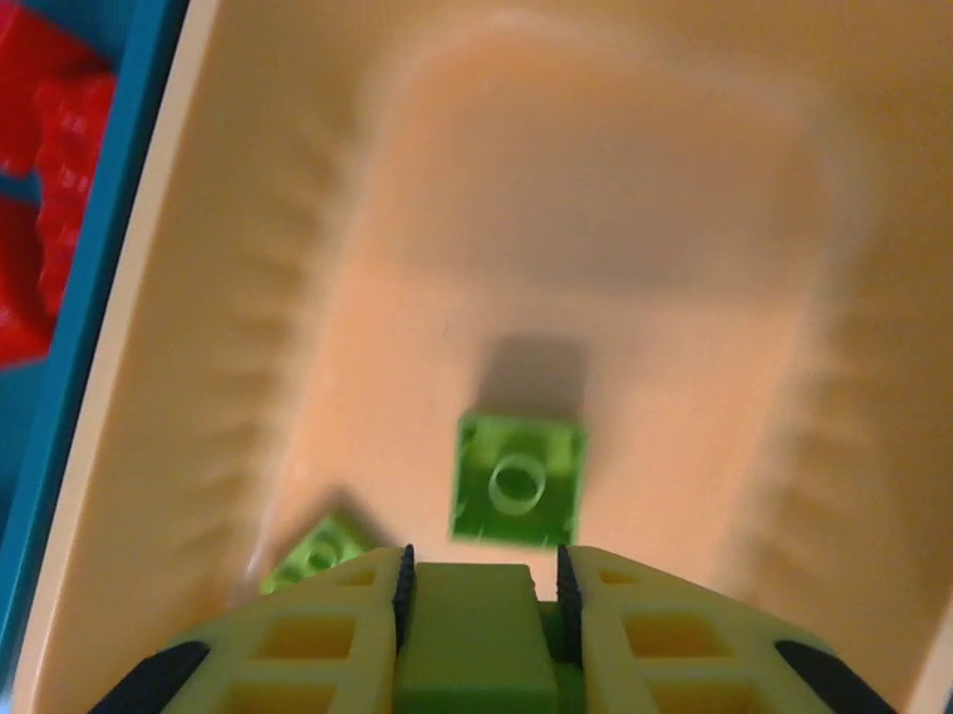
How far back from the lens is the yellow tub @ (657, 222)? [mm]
about 158 millimetres
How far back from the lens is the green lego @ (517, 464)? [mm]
about 144 millimetres
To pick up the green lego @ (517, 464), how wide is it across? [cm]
about 3.0 centimetres
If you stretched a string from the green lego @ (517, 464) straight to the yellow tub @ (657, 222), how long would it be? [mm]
about 76 millimetres
